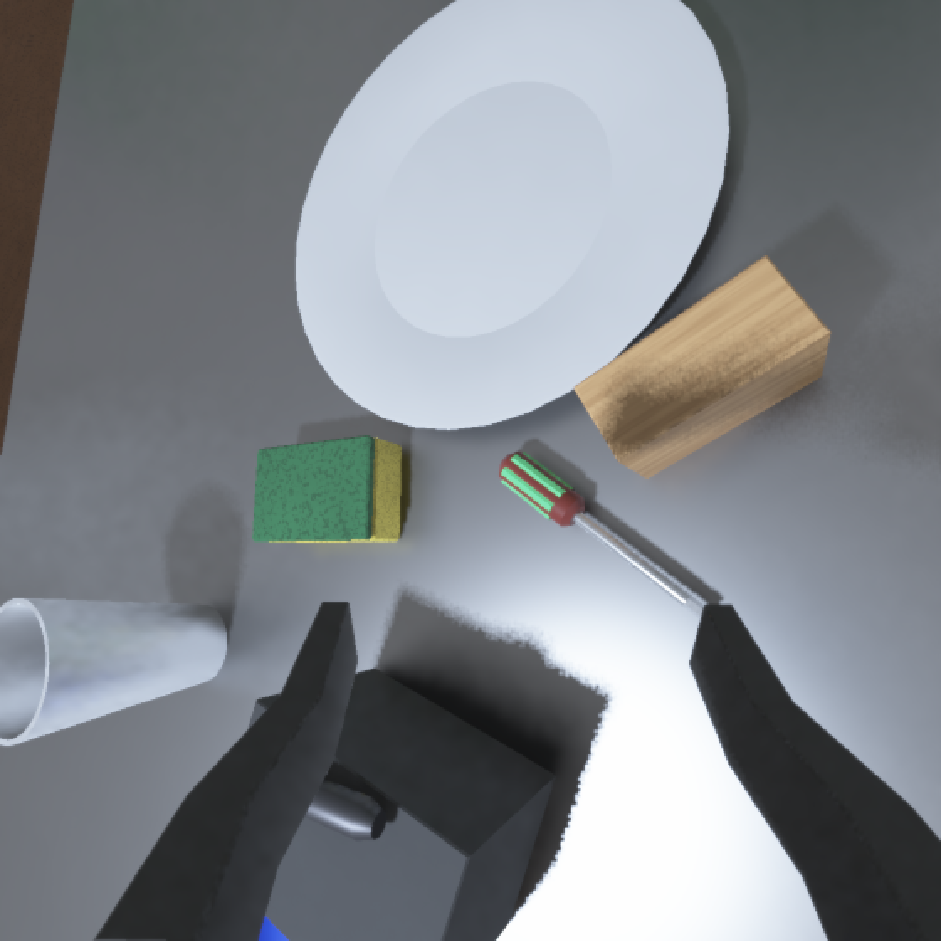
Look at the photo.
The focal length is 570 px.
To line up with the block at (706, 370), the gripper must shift right.
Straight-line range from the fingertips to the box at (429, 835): 113 mm.
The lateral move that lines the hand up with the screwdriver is 32 mm to the right.
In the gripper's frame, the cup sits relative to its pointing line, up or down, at 137 mm down.
